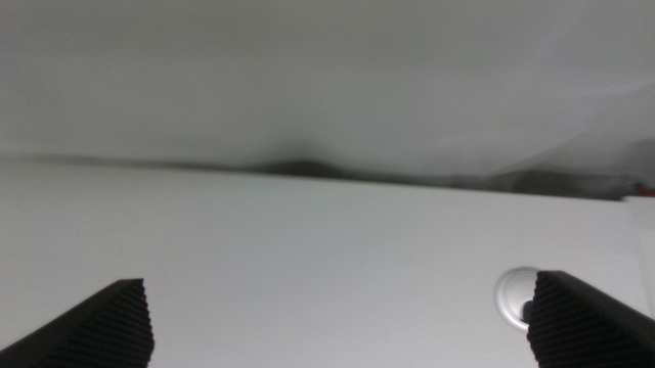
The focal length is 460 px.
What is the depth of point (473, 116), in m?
0.394
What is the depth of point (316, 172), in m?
0.482
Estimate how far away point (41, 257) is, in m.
0.425
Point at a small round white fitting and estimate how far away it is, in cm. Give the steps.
Pixel: (519, 296)
Opposite edges: (509, 322), (519, 267)
Span in the image = √((519 - 509)² + (322 - 267)²) = 56 px
Physical span ≈ 4.9 cm
Depth = focal length × physical span / span in the image = 460 × 4.9 / 56 = 40.2 cm
